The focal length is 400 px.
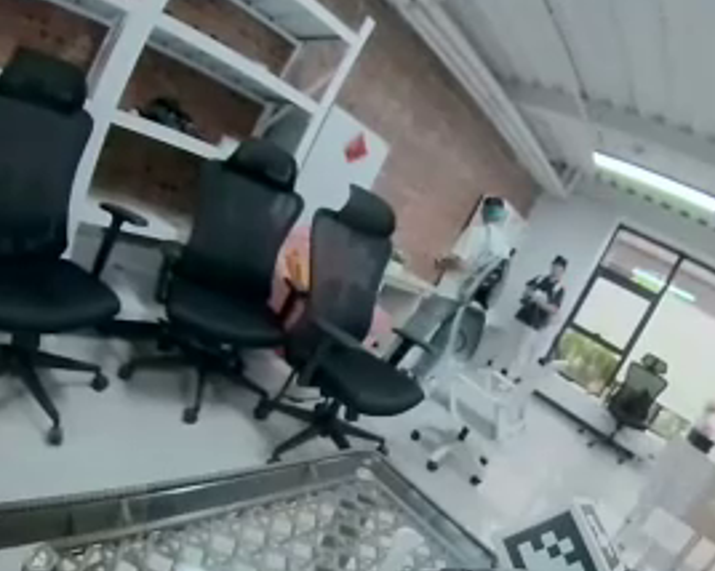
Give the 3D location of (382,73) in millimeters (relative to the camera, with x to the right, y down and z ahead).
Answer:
(140, -1629, 3055)

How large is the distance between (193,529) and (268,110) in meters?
2.600

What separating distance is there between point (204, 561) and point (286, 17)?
8.540 ft

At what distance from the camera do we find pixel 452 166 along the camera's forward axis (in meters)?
3.937

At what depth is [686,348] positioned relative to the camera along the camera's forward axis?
371.9 centimetres

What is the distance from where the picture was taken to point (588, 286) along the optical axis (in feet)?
15.183

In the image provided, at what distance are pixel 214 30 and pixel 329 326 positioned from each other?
6.369 feet

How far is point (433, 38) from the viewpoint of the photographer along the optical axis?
9.660 feet

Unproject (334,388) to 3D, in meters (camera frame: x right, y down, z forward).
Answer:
(-0.092, 0.378, 1.491)

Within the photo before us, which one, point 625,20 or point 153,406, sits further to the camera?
point 625,20

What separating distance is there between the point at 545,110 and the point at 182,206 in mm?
3060

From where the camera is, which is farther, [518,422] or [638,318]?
[638,318]

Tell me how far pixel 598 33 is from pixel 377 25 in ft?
5.021

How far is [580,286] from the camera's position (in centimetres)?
459.7

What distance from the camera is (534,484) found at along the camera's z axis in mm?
2271

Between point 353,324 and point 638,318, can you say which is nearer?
point 353,324

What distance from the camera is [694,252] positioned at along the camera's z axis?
12.319ft

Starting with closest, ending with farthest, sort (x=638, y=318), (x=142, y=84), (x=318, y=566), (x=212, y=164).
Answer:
(x=318, y=566), (x=212, y=164), (x=142, y=84), (x=638, y=318)

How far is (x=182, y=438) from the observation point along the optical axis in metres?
1.502

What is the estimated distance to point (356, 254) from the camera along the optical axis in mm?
1847

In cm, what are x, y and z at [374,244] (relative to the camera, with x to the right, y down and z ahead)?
(7.7, -19.5, 192.7)

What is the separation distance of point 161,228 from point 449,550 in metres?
1.862

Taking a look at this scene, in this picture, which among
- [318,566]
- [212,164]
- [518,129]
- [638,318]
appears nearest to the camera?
[318,566]
